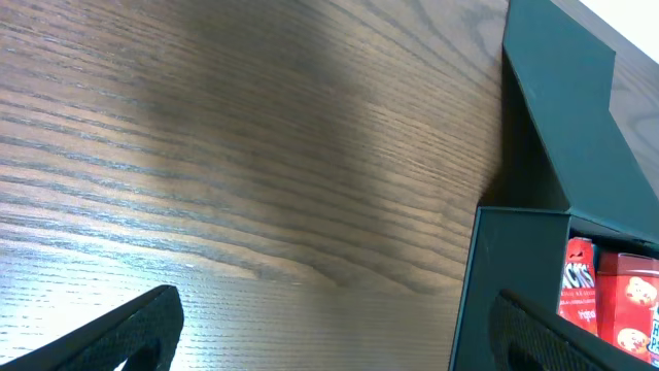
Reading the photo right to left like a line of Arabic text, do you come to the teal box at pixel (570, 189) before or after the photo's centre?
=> Before
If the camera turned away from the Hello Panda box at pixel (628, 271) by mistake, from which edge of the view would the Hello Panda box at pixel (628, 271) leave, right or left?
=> Right
